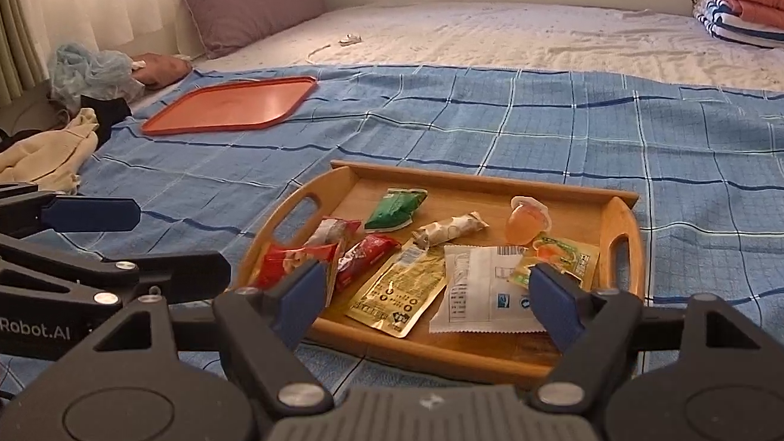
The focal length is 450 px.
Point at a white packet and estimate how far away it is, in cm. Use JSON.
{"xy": [480, 287], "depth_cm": 33.4}
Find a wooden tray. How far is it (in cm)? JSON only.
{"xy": [626, 225], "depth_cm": 40.0}
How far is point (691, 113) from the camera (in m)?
0.60
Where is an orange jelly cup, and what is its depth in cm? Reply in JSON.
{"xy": [528, 222], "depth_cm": 41.4}
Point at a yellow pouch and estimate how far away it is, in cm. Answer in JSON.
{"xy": [397, 293], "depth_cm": 37.2}
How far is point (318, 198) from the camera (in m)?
0.50
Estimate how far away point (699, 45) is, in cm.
105.6
